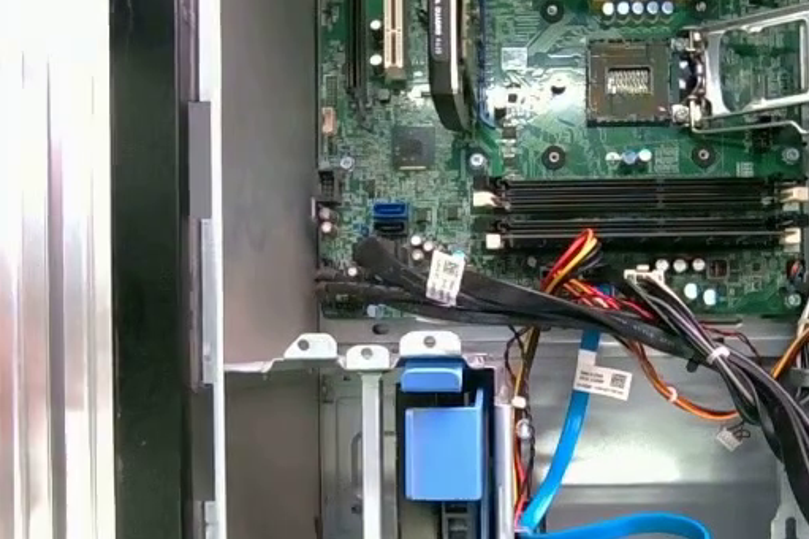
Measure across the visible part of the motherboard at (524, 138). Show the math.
Real size ≈ 24.3 cm
Endpoints: (319, 138), (800, 138)
Size in pixels = 800 − 319 = 481 px
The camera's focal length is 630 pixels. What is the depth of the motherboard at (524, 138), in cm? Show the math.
Depth = focal length × real size ÷ size in pixels = 630 × 24.3 ÷ 481 = 31.8 cm
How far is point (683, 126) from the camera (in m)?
0.314
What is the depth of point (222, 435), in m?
0.169
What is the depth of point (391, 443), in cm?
18.6
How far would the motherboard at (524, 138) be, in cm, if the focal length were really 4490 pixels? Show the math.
Depth = focal length × real size ÷ size in pixels = 4490 × 24.3 ÷ 481 = 226.8 cm
